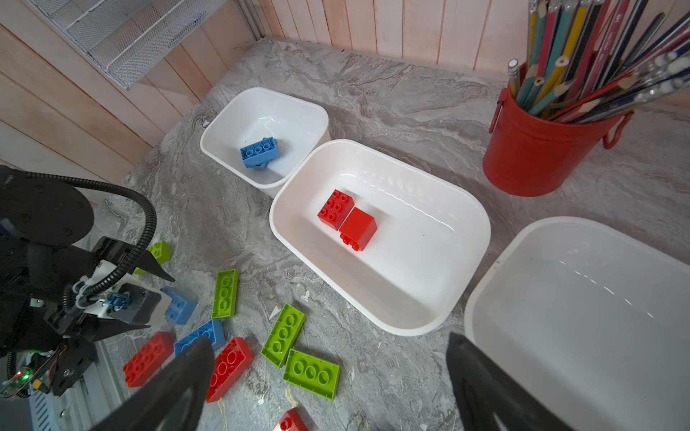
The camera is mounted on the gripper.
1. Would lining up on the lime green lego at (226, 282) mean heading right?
no
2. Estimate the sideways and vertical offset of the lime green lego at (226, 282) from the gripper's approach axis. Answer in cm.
Move 16.5 centimeters to the left and 16.7 centimeters down.
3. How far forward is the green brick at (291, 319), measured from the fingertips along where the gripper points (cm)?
16.2 centimeters along the approach axis.
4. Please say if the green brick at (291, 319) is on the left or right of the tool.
The green brick at (291, 319)? left.
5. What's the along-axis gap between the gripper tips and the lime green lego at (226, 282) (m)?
0.224 meters or so.
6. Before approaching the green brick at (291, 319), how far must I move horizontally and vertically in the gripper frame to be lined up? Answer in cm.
In the gripper's own frame, pointing the fingers straight at the green brick at (291, 319) calls for a shift of 5.6 centimeters to the left and 17.0 centimeters down.
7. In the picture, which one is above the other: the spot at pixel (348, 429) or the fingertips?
The fingertips appear above the spot at pixel (348, 429) in the picture.
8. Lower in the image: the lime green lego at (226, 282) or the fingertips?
The fingertips are lower in the image.
